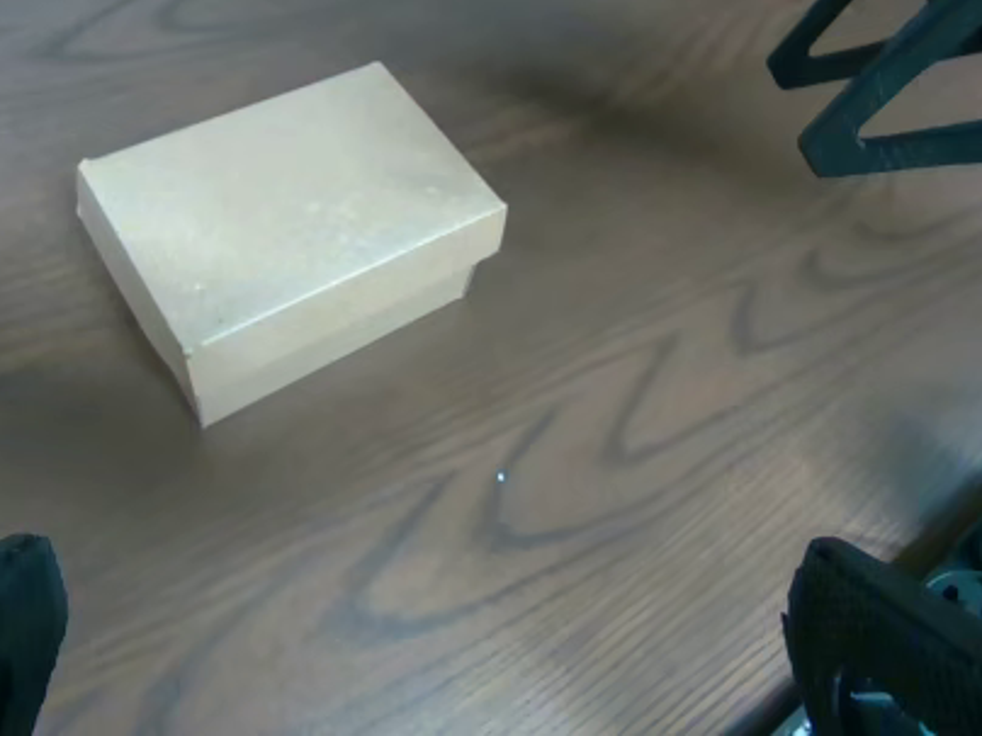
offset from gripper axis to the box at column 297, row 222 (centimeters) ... 6.5 to the left; 7.7 down
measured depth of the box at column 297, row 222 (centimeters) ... 42.4
